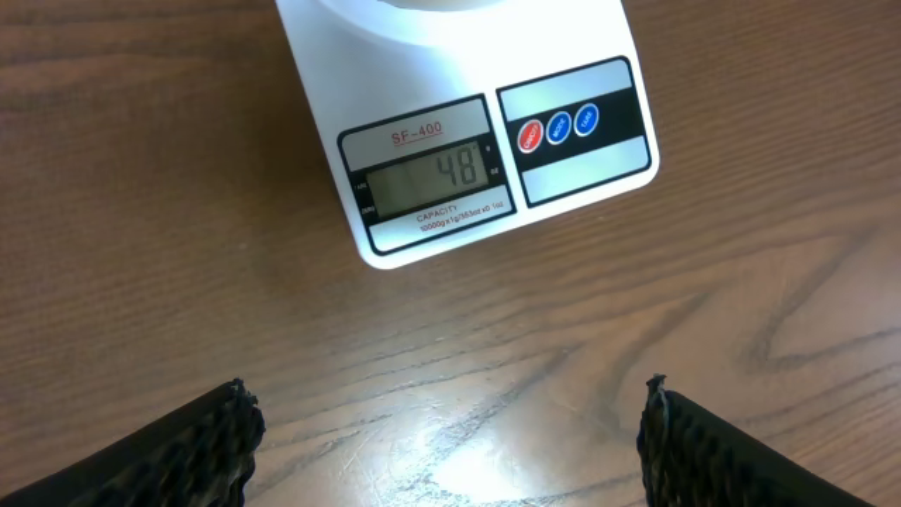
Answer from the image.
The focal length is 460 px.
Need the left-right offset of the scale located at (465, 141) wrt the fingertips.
0.2 in right
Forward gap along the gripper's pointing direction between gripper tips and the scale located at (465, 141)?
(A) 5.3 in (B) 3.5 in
A
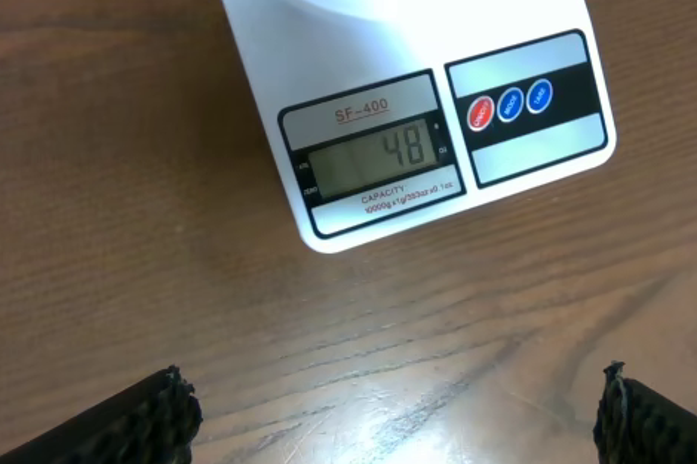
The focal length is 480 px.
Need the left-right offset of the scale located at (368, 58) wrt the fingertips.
0.5 in left
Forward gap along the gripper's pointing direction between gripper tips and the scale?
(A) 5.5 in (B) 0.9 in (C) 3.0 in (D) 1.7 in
A
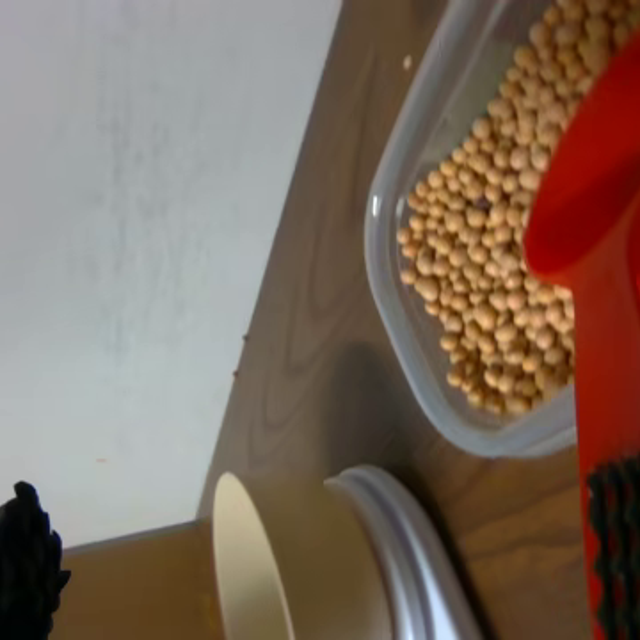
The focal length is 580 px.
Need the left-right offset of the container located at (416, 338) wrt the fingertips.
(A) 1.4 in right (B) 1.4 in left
A
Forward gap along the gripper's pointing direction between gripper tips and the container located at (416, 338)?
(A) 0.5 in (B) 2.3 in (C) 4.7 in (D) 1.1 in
C
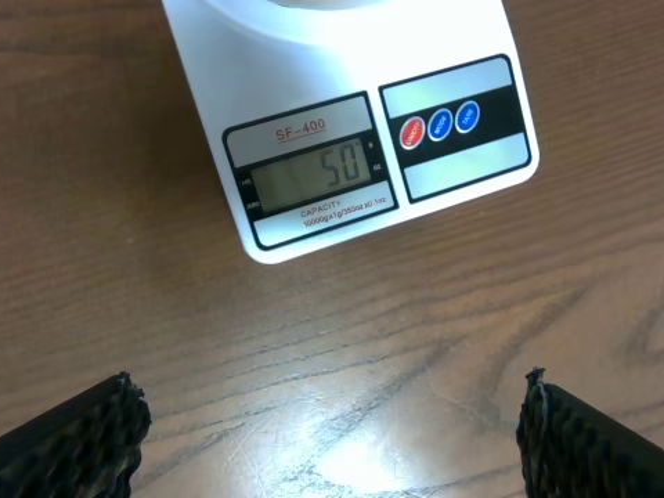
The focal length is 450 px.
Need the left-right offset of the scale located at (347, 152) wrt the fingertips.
0.2 in right
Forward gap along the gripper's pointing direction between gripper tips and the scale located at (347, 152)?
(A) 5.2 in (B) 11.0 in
A
